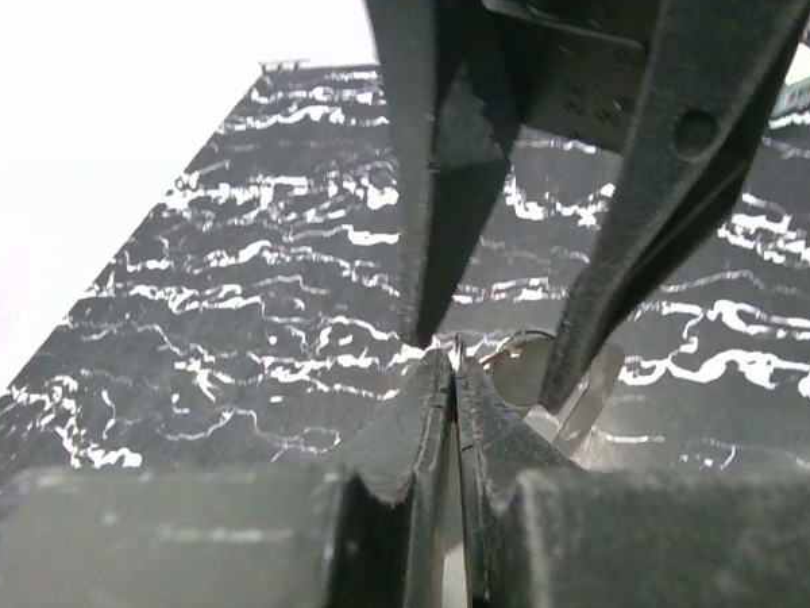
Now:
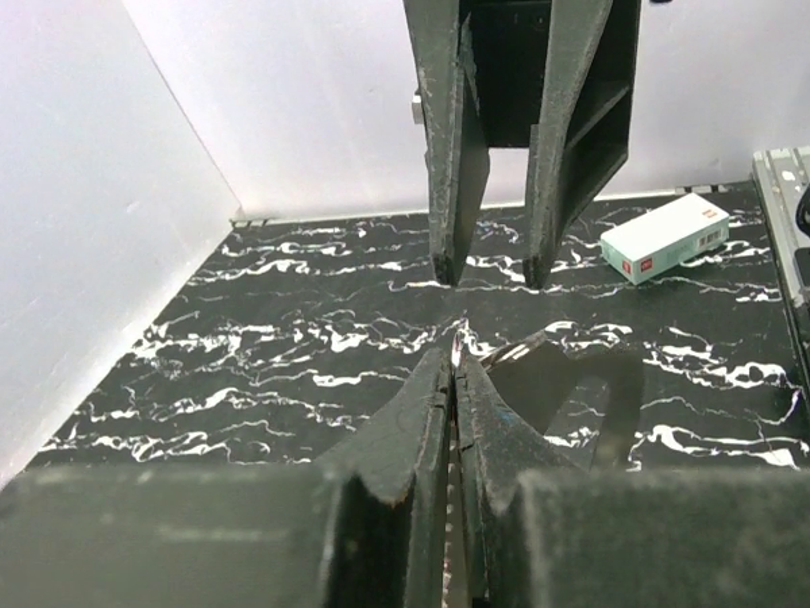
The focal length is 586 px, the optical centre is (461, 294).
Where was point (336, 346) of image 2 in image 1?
[373, 200]
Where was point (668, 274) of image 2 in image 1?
hidden
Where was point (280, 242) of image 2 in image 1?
[312, 86]
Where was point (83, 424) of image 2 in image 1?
[119, 273]
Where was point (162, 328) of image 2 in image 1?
[193, 178]
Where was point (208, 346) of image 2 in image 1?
[240, 198]
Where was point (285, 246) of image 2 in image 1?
[318, 91]
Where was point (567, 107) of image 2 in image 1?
moved
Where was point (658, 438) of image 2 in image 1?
[718, 316]
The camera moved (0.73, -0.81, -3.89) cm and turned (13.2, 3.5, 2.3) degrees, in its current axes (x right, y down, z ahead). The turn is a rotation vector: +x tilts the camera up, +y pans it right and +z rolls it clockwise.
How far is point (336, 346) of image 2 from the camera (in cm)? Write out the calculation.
Match in image 1: (373, 200)
Lens distortion: small
With the camera's turn undone = (373, 200) rotated by (-13.2, -3.5, -2.3) degrees = (336, 340)
Disparity in y = 340 - 346 = -6 px, too small to triangulate
Depth ≈ 60.6 cm
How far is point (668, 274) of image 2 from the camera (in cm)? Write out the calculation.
Match in image 1: hidden, so can't triangulate
Depth ≈ 57.1 cm
